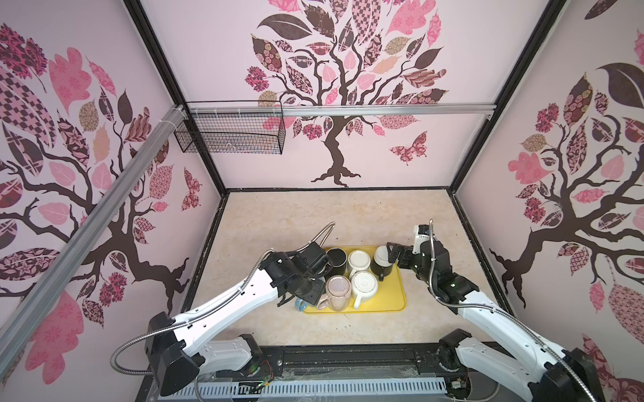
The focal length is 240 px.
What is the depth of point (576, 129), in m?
0.66
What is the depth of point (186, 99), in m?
0.91
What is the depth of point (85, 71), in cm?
56.7
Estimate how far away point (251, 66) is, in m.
0.84
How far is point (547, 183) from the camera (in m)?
0.75
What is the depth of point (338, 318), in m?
0.85
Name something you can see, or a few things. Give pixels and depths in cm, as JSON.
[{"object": "white slotted cable duct", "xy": [305, 387], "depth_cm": 71.6}, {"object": "black wire basket", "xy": [206, 126], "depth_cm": 96.6}]
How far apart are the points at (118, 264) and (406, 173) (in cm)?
116.3
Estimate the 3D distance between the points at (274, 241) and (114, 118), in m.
0.65
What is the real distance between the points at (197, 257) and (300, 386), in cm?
66.5
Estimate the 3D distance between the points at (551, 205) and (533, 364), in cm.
52.3
